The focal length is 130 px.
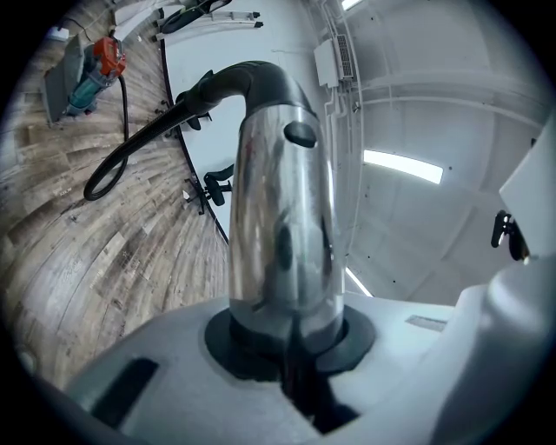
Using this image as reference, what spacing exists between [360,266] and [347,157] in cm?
350.4

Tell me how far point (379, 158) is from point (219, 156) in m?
2.67

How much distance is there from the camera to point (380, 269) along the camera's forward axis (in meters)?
3.14

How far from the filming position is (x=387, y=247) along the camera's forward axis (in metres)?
2.78

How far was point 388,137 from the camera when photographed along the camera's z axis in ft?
5.63

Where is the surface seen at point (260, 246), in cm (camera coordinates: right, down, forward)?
(-1.0, 1.3, 6.2)

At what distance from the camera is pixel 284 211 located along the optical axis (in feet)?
0.20

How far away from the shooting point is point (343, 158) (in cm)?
263.2

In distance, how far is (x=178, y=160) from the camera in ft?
5.43

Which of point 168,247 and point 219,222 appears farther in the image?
point 219,222

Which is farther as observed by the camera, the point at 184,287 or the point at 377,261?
the point at 377,261

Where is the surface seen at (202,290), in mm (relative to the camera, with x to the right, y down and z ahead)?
(-955, 855, 1337)

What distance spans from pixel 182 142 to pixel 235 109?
1119mm

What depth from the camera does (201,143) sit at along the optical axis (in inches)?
76.37

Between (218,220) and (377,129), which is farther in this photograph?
(218,220)

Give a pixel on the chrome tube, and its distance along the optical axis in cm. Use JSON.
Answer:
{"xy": [282, 226], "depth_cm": 6.1}

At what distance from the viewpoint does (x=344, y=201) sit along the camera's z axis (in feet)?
10.73
